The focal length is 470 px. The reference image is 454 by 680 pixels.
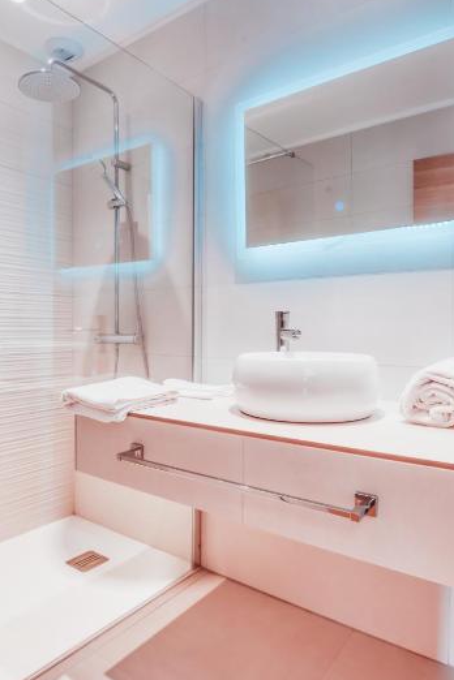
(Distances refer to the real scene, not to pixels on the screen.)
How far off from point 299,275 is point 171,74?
1.10 metres

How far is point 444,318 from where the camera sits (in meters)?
1.40

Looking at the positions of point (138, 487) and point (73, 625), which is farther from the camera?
point (73, 625)

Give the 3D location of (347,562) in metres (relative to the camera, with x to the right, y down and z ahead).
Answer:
(0.38, 0.70, 1.57)

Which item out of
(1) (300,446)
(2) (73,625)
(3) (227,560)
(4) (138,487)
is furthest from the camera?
(3) (227,560)

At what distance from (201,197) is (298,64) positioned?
23.6 inches

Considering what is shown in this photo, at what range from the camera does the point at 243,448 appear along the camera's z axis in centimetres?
109

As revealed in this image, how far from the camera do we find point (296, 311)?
166 cm

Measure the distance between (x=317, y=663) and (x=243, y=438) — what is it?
32.5 inches

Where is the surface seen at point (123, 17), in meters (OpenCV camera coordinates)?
(-0.46, -1.43, 2.00)

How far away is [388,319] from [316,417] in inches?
21.0

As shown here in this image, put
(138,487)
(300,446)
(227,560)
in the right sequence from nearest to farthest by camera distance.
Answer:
1. (300,446)
2. (138,487)
3. (227,560)

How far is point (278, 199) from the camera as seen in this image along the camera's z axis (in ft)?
5.55

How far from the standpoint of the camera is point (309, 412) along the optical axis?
3.65 feet

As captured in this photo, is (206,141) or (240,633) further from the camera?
(206,141)

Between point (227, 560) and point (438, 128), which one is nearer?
point (438, 128)

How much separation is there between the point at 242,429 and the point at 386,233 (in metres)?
0.81

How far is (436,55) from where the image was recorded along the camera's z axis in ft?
4.53

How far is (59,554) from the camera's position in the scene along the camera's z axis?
1.94m

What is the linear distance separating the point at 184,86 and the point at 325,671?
2.13m

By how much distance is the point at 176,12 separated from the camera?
1.93 metres

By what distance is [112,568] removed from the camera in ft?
6.14

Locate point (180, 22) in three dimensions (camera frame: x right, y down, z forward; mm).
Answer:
(-199, -1358, 1944)
